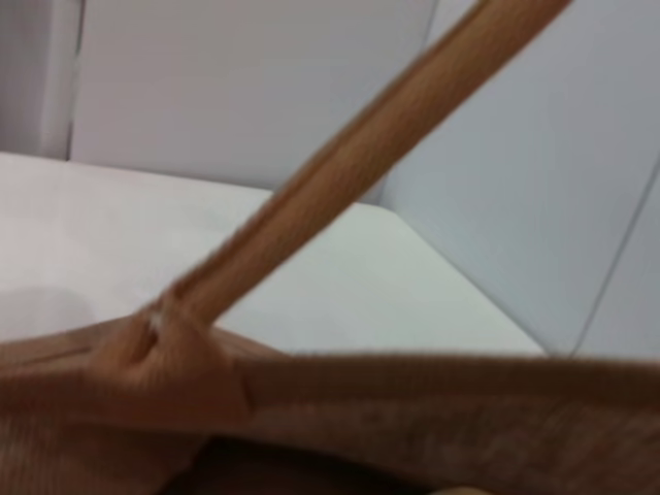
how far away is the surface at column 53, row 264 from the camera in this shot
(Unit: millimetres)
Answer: Depth: 480 mm.
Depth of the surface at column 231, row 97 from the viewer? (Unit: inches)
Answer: The surface at column 231, row 97 sits about 29.0 in away.
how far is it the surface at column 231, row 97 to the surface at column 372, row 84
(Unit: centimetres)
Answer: Estimated: 18.0 cm.
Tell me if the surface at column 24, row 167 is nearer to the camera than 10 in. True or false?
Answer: false
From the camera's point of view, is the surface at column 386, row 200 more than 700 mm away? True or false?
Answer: true
